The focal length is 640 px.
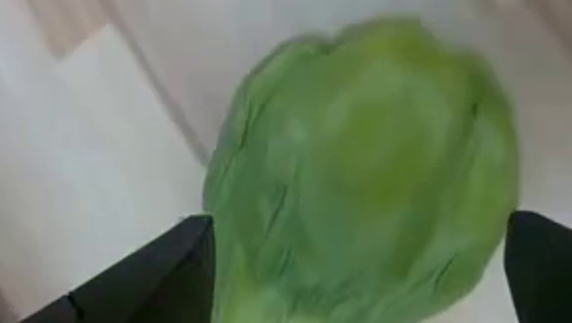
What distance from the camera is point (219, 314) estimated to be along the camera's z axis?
0.15 m

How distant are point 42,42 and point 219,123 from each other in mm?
62

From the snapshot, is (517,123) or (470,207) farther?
(517,123)

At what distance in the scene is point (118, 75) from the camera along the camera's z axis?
7.59 inches

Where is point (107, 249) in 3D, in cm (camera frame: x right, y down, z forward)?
(-5.7, 2.8, 20.7)

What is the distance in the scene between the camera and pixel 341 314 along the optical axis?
13.6cm

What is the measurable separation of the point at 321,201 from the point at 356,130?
0.052 ft

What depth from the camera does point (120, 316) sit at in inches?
2.77

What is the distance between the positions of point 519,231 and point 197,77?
112mm

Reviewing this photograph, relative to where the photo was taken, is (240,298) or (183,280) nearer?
(183,280)

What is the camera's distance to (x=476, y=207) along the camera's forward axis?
12.1 centimetres

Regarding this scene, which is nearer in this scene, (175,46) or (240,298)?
(240,298)

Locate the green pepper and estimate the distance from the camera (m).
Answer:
(358, 193), 0.121 m

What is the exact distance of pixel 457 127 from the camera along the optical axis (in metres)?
0.12

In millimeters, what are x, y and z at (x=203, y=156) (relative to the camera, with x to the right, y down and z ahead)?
(-25, -2, 191)

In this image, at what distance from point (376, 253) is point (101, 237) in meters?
0.11

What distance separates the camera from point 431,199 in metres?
0.12

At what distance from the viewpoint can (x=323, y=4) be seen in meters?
0.17
